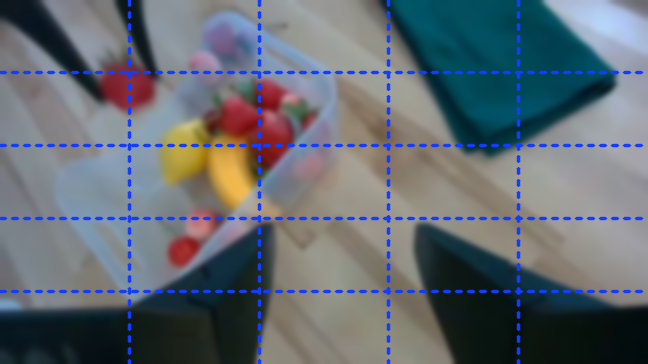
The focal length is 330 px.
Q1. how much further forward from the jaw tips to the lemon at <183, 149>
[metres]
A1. 0.179 m.

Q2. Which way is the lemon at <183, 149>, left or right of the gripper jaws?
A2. Left.

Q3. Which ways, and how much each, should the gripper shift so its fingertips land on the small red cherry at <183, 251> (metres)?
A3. Left 0.126 m, down 0.093 m, forward 0.137 m.

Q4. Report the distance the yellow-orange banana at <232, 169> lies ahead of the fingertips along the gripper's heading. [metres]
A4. 0.161 m.

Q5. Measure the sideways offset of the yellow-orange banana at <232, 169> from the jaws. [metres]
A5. Left 0.085 m.

